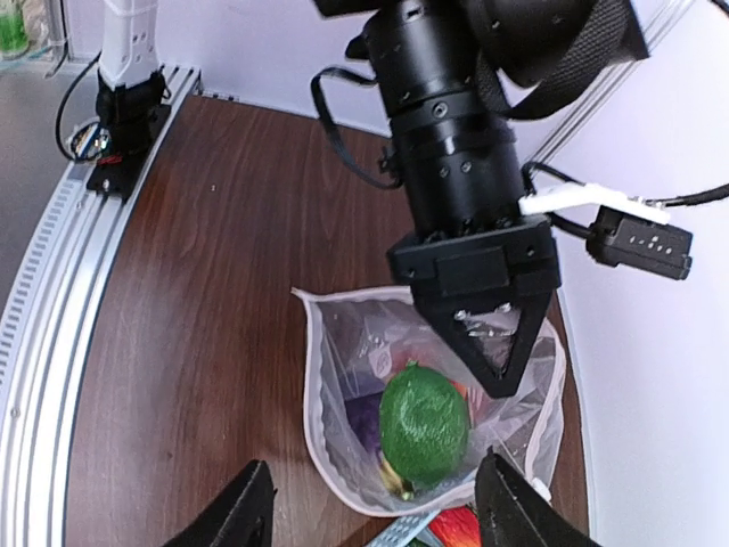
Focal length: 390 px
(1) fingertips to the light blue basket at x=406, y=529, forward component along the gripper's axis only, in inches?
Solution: 5
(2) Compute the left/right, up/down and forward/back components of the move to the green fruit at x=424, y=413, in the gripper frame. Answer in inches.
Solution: right 1, then down 4, then forward 5
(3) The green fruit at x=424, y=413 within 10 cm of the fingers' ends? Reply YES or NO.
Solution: NO
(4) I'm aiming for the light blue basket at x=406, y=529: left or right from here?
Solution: right
